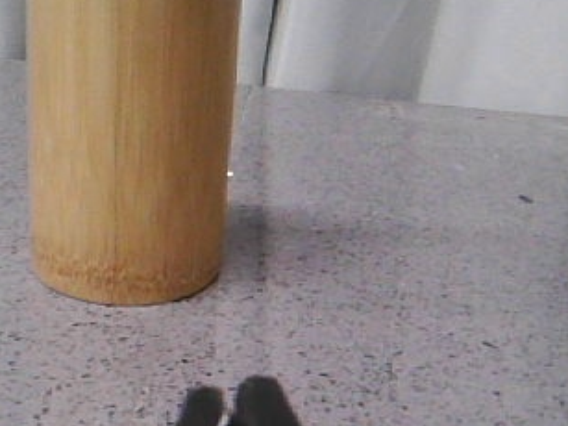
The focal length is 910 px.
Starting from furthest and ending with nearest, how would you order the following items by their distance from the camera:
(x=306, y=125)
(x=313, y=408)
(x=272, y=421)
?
1. (x=306, y=125)
2. (x=313, y=408)
3. (x=272, y=421)

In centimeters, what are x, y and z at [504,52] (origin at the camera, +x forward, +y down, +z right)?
(69.6, -12.0, 16.5)

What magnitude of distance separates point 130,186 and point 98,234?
2.3 centimetres

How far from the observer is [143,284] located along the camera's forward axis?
1.128ft

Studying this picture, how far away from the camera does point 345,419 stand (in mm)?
294

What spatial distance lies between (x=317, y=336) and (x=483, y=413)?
67 millimetres

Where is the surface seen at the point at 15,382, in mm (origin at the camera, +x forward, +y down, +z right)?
(293, 55, -87)

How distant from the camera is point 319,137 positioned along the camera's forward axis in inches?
22.72

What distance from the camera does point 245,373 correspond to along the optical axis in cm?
31.3

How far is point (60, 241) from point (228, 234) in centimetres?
9.8

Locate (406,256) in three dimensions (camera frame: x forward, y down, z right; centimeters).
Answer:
(42.0, 2.0, 5.5)

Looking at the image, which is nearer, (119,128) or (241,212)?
(119,128)

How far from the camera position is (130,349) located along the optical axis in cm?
31.8

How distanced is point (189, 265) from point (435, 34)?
0.42 metres

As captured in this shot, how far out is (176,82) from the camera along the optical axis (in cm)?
31.7

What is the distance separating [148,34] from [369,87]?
42.7 cm

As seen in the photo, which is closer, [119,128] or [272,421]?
[272,421]

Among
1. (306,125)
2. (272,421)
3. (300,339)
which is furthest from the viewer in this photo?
(306,125)

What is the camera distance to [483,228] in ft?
1.51

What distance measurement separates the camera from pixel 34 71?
1.075 feet

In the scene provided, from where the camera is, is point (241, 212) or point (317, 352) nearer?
point (317, 352)

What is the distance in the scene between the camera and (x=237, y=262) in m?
0.39

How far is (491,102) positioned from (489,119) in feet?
0.19
